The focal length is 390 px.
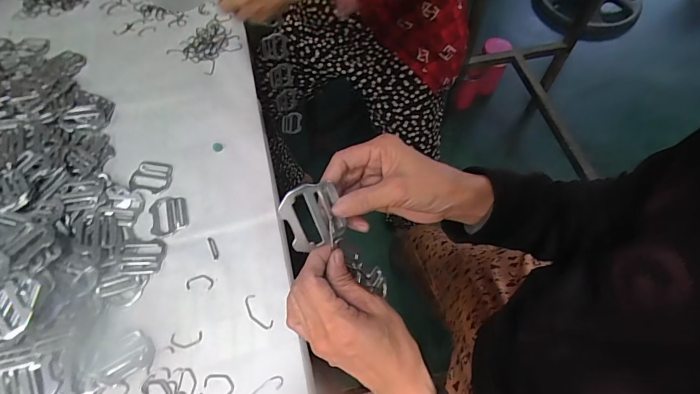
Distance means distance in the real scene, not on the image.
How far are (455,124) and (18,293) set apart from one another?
4.843 ft

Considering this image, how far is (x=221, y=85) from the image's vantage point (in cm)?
63.6

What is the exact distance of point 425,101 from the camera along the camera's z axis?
2.638ft

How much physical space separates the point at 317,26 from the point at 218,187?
1.316ft

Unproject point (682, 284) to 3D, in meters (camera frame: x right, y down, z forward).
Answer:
(0.186, 0.049, 0.218)

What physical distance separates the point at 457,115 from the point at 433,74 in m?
0.828

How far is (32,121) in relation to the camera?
1.820 ft

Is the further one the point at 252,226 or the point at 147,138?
the point at 147,138

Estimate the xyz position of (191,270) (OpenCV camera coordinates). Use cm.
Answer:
(-19.8, 9.2, 48.5)

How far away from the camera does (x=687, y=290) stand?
215mm

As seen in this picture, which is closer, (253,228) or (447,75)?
(253,228)

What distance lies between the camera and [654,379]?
200mm

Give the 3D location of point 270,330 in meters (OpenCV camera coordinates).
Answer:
(-0.091, 0.153, 0.448)

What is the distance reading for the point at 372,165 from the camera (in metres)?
0.327

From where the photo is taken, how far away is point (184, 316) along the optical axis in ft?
1.506

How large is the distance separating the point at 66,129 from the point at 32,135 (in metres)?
0.042

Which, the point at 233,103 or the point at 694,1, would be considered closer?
the point at 233,103

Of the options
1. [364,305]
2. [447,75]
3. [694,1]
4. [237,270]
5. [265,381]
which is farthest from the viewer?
[694,1]

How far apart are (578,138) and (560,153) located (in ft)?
0.301

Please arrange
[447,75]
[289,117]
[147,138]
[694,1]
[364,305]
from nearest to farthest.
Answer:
[364,305] → [147,138] → [447,75] → [289,117] → [694,1]

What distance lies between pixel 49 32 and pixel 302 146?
66.9cm

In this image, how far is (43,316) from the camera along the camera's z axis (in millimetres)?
432

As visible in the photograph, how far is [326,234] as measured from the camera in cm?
32.0
